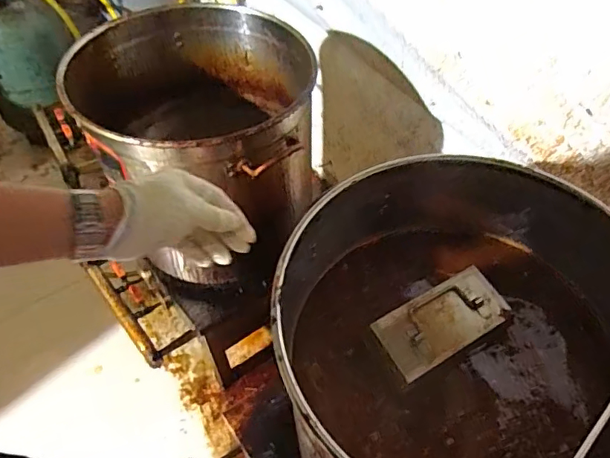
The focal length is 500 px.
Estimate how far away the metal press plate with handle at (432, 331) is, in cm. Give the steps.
Endpoints: (388, 355), (493, 286)
Real size ≈ 18.4 cm
Size in the image = sqrt((493 - 388)^2 + (355 - 286)^2) = 126 px
Distance = focal length * real size / size in the image = 500 * 18.4 / 126 = 73.0 cm
